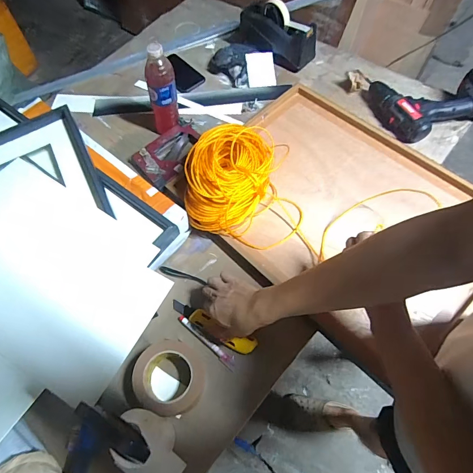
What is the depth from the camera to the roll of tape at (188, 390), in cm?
56.4
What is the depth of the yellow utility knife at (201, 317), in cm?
61.5
